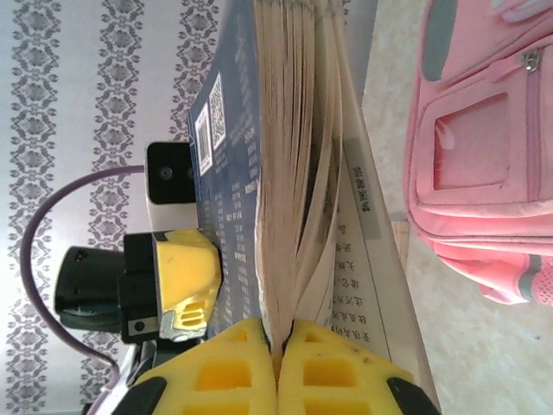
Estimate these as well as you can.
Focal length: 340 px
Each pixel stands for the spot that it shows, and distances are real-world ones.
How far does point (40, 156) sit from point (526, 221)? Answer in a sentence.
The real-world distance between point (526, 221) and point (40, 156) is approximately 29.0 inches.

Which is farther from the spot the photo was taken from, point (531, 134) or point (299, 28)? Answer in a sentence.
Of the pair point (531, 134) and point (299, 28), the one farther out is point (531, 134).

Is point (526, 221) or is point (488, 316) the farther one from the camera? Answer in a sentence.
Between point (526, 221) and point (488, 316), the greater distance from the camera belongs to point (488, 316).

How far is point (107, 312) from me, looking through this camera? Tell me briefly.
The camera's distance to point (107, 312) comes out to 10.5 inches.

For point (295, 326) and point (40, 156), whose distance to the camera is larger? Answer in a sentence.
Checking point (295, 326) against point (40, 156), the farther from the camera turns out to be point (40, 156).

